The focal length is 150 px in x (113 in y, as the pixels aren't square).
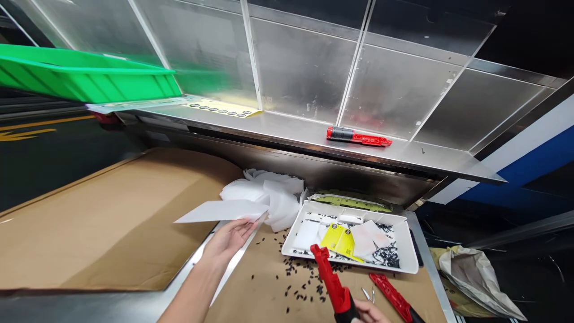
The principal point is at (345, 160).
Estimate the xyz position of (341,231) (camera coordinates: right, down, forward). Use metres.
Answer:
(-0.014, 0.318, 0.492)

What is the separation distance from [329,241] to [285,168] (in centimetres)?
37.9

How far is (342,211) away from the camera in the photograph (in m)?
0.535

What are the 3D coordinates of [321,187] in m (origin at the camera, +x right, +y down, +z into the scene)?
(-0.115, 0.166, 0.690)

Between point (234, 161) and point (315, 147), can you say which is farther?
point (234, 161)

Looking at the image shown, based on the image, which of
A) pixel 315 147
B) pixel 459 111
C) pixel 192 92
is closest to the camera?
pixel 315 147

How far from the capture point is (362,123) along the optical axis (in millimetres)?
400

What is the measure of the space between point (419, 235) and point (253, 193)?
2.166ft

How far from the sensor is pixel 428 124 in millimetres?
389

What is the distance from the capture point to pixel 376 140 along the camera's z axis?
35.0 centimetres

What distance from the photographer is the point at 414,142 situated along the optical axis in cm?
42.4

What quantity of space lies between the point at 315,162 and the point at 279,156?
138 mm

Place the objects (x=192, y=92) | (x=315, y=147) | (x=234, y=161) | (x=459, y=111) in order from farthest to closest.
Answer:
(x=234, y=161)
(x=192, y=92)
(x=459, y=111)
(x=315, y=147)

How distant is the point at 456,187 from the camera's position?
601 millimetres

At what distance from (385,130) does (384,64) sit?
0.186m

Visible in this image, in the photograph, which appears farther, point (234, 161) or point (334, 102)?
point (234, 161)

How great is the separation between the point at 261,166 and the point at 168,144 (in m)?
0.351

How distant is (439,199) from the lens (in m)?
0.652

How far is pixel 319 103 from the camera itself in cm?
37.6

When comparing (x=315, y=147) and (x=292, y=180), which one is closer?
(x=315, y=147)

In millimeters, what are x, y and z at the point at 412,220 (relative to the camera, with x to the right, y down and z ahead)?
(289, 347, 634)

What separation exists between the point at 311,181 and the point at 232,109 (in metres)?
0.425

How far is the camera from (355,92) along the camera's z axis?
346 mm
